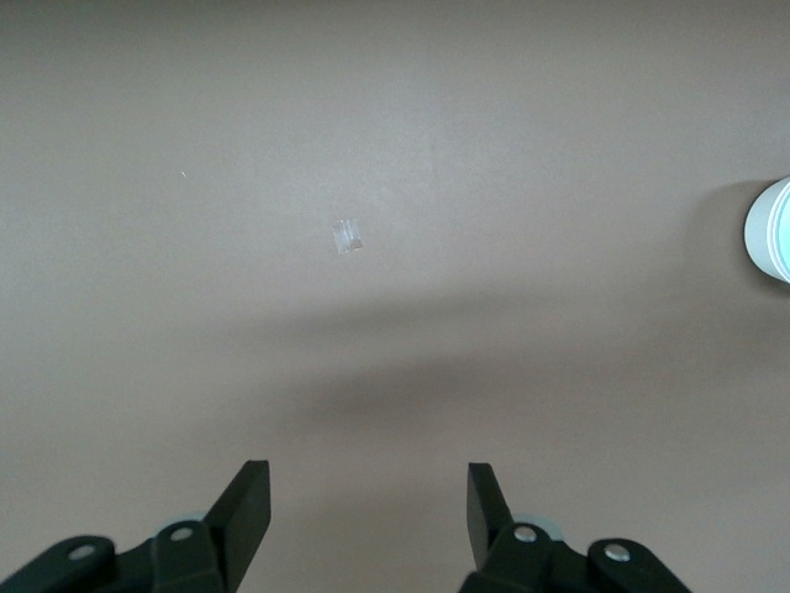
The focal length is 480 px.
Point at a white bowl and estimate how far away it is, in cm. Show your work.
Location: (767, 234)
Edges: (767, 189), (767, 273)
Span in the image = 273 - 189 = 84 px
Physical span ≈ 7.9 cm
Distance from the camera = focal length × physical span / span in the image = 480 × 7.9 / 84 = 45.1 cm
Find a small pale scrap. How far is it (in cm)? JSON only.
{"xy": [347, 229], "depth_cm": 45.2}
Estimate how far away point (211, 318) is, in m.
0.458
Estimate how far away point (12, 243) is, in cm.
44.3
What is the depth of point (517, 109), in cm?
44.3
